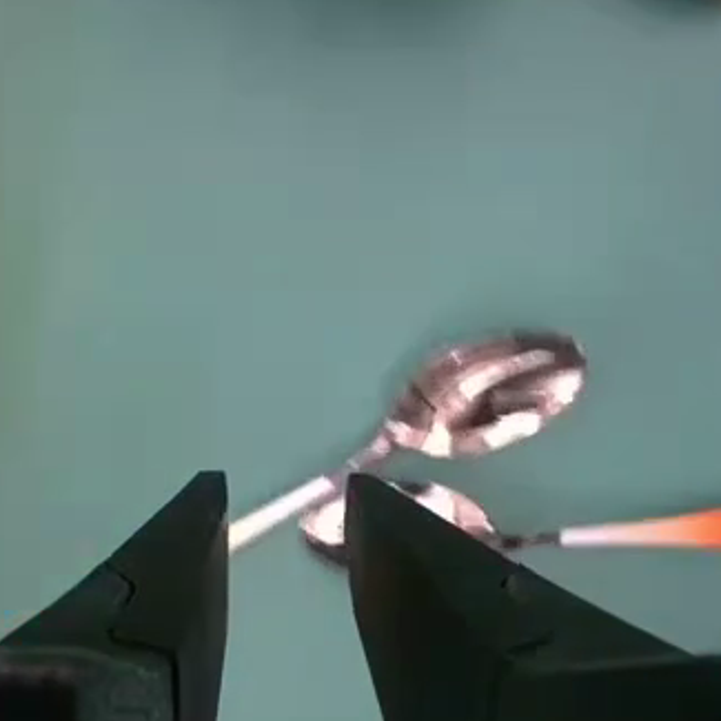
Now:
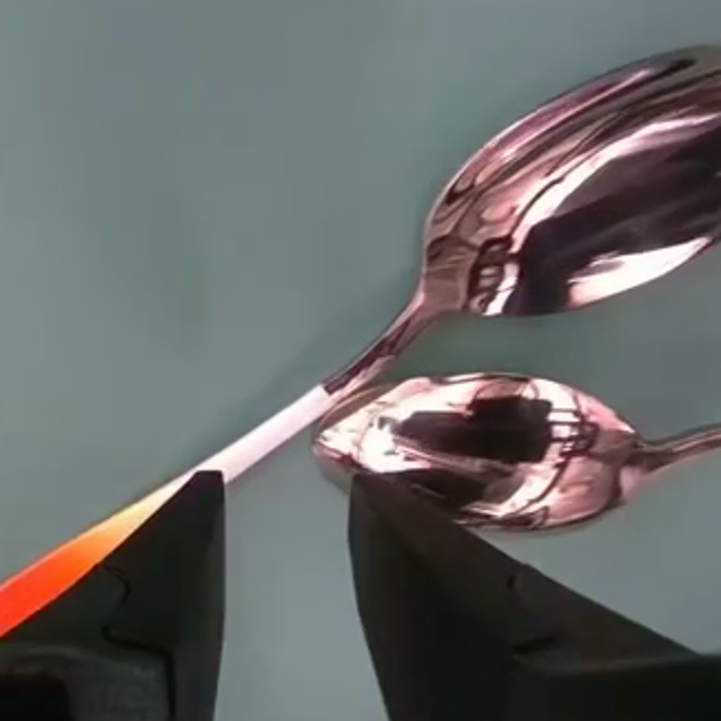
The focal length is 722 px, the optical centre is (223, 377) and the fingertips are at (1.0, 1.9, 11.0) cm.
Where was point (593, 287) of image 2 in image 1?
[487, 440]
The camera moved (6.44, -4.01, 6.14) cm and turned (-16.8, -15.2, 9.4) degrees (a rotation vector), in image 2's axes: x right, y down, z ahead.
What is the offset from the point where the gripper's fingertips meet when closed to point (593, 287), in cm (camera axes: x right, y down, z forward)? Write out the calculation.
In image 1: (487, 440)
Lens distortion: small
With the camera's turn undone = (487, 440) rotated by (16.8, 15.2, -9.4) degrees = (736, 148)
Parallax in x = 736 - 593 = 143 px
Pixels from centre = 736 - 223 = 513 px
Depth = (focal length * move right - pixels from centre * move ahead) / parallax = (722 * 6.44 - 513 * 6.14) / 143 = (4649.68 - 3149.82) / 143 = 1499.86 / 143 = 10.5 cm
Right of the camera = (x - centre x) * depth / focal length = (593 - 223) * 10.5 / 722 = 5.4 cm
Down from the camera = (y - centre y) * depth / focal length = (287 - 377) * 10.5 / 722 = -1.3 cm
Offset = (right, down, depth) - fingertips = (5.4, -1.3, 10.5) - (1.0, 1.9, 11.0) = (4.4, -3.2, -0.5) cm
Between the fingers? no
